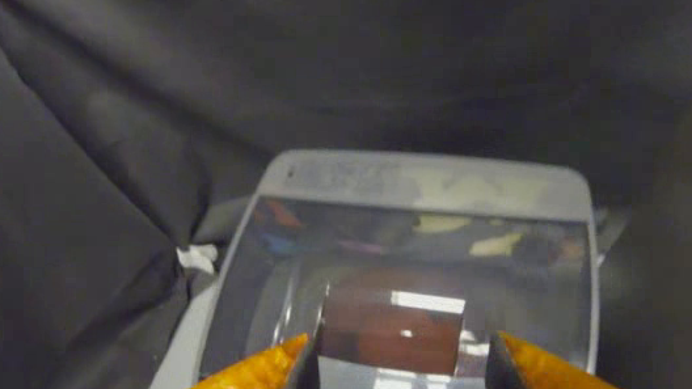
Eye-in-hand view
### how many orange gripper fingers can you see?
two of them

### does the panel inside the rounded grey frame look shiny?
yes, it's glossy and has bright reflections on it.

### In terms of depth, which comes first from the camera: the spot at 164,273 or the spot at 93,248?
The spot at 93,248 is closest.

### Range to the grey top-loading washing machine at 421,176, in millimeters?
Estimated at 431mm.

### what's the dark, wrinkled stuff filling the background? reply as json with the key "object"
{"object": "black cloth or sheeting"}

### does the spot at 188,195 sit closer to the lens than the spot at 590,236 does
no

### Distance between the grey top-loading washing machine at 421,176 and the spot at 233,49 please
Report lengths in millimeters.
484mm

